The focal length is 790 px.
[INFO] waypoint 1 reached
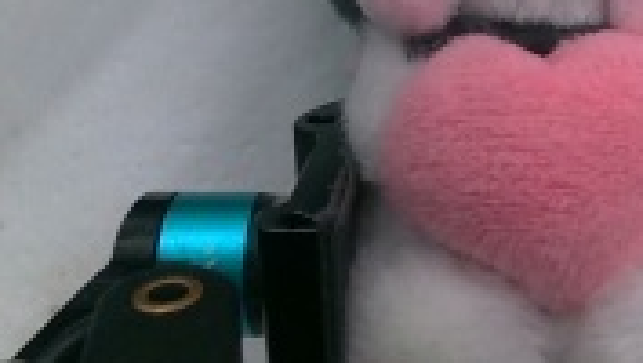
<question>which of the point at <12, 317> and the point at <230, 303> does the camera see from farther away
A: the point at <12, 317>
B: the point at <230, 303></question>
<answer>A: the point at <12, 317></answer>
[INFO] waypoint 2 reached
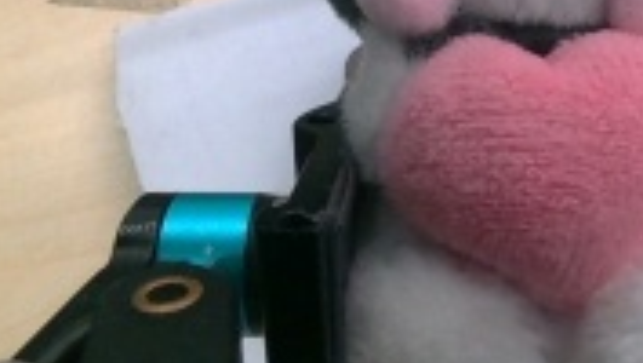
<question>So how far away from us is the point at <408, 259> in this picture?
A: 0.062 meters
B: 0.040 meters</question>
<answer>A: 0.062 meters</answer>
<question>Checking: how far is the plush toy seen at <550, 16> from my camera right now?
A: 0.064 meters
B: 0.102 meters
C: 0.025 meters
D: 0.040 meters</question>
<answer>A: 0.064 meters</answer>
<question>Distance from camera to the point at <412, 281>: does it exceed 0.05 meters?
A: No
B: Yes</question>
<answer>B: Yes</answer>
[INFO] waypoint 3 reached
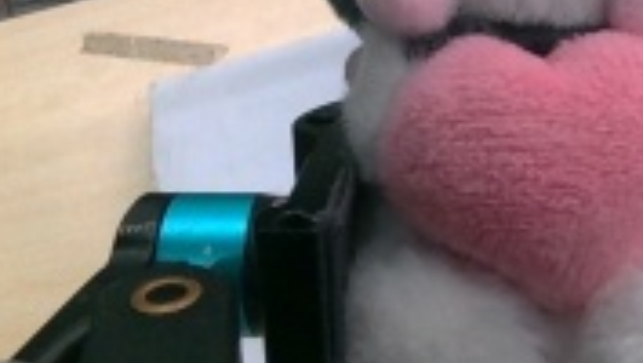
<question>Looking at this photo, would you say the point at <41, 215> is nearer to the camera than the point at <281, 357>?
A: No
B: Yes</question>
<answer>A: No</answer>
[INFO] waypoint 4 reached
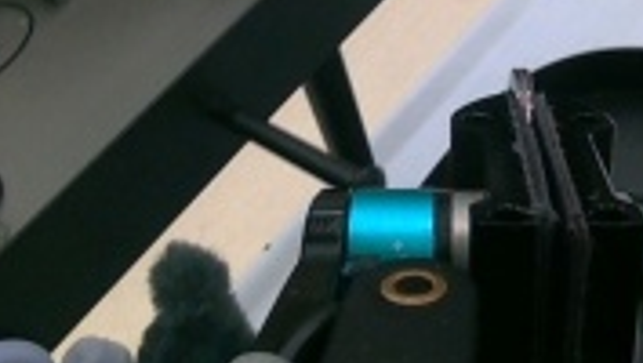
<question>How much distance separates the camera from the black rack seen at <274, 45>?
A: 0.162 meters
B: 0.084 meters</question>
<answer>A: 0.162 meters</answer>
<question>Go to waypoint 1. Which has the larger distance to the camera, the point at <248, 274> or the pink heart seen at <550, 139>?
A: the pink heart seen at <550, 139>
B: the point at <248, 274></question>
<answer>B: the point at <248, 274></answer>
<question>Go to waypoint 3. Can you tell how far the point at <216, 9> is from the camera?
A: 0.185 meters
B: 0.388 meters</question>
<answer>B: 0.388 meters</answer>
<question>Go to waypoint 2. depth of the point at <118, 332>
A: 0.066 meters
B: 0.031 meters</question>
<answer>A: 0.066 meters</answer>
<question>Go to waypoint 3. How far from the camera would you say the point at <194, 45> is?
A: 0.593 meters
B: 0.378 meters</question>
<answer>B: 0.378 meters</answer>
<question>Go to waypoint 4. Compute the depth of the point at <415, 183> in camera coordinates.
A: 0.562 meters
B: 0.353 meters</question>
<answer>B: 0.353 meters</answer>
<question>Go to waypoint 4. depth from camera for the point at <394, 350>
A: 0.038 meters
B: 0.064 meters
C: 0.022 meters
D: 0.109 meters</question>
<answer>B: 0.064 meters</answer>
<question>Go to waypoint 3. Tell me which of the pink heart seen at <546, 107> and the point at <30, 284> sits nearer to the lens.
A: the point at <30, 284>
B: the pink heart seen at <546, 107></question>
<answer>B: the pink heart seen at <546, 107></answer>
